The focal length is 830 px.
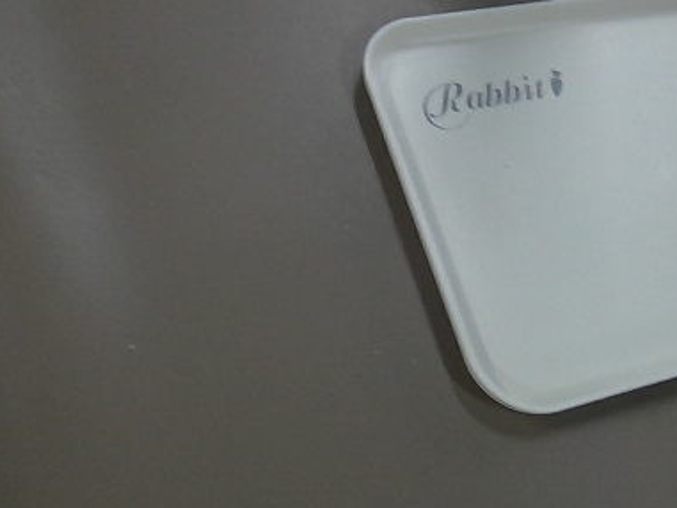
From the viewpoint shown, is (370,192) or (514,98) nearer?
(370,192)

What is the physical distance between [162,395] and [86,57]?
176 mm

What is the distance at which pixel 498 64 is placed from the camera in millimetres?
460

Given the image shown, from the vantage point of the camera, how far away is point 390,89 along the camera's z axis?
1.442 feet

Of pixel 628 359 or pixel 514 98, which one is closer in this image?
pixel 628 359

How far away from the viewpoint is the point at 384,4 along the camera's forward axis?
46.7 cm

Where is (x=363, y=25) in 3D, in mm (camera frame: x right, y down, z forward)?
(14, -124, 459)

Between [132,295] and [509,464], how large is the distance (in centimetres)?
18.6

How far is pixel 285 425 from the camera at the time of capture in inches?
14.18

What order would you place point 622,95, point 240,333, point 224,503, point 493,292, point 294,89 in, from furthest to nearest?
point 622,95, point 294,89, point 493,292, point 240,333, point 224,503

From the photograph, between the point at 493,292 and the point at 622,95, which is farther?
the point at 622,95

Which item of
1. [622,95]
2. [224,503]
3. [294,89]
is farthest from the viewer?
[622,95]

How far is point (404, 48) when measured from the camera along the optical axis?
17.78 inches

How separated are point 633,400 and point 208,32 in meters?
0.284

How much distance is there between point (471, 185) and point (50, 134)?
0.206 meters

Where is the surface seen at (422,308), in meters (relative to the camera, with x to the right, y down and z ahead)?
(0.040, 0.026, 0.393)

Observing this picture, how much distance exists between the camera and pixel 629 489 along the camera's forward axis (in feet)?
1.216

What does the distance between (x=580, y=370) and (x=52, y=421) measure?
239mm

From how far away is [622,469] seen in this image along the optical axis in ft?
1.228

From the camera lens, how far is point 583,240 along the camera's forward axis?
42.2 centimetres

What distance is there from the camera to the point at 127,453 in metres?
0.346

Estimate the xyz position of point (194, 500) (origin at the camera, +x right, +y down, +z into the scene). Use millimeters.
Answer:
(-60, 102, 342)

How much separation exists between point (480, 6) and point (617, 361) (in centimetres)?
21.7
